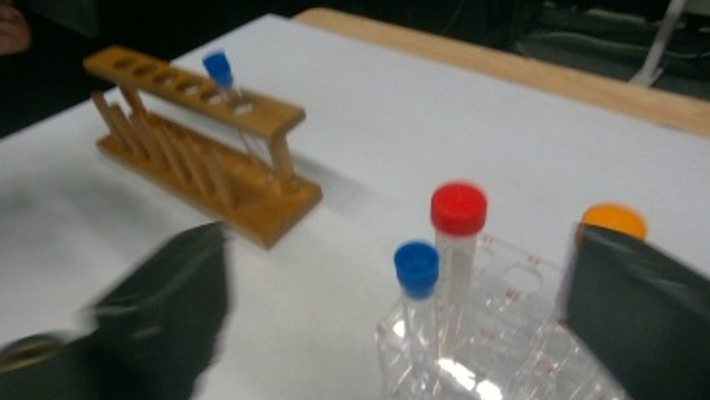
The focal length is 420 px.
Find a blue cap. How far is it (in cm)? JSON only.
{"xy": [416, 256], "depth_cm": 15.1}
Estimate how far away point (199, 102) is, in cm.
30.7
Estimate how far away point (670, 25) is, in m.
1.35
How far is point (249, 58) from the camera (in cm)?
54.5
